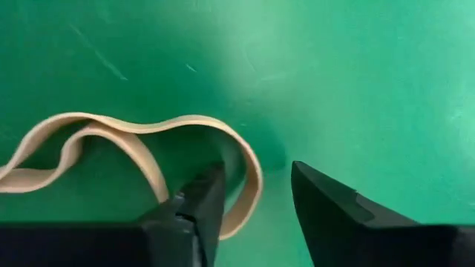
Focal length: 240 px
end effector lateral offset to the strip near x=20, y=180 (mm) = left: 92
